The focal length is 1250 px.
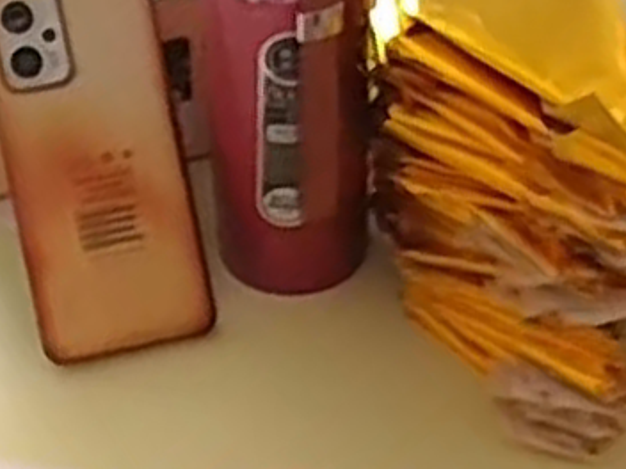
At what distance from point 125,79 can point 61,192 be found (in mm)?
55

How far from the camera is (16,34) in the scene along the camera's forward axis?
1.701 feet

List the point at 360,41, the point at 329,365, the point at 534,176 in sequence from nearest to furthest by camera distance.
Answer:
1. the point at 534,176
2. the point at 360,41
3. the point at 329,365

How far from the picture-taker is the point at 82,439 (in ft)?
1.661

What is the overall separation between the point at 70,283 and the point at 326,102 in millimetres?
138

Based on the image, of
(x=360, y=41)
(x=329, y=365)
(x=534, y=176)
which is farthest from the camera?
(x=329, y=365)

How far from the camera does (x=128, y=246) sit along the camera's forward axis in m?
0.528

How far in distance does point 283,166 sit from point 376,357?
9.6 centimetres

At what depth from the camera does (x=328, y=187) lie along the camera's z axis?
496mm

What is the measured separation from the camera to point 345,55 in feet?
1.617

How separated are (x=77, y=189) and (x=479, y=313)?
0.573 feet

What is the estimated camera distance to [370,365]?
1.756 ft

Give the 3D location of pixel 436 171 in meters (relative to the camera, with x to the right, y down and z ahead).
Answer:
(0.046, -0.024, 0.475)

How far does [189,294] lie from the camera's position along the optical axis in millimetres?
532

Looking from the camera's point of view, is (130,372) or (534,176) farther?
(130,372)

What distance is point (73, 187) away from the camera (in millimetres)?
523

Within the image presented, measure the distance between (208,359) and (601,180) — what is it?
193 millimetres

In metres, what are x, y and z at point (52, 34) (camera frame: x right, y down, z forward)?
(-0.109, -0.084, 0.521)

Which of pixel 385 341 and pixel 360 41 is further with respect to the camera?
pixel 385 341

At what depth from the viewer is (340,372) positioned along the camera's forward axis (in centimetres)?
53.5

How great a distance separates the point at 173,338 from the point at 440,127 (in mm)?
151

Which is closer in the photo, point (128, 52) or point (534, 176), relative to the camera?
point (534, 176)

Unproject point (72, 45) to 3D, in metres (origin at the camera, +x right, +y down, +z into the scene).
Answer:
(-0.101, -0.080, 0.523)
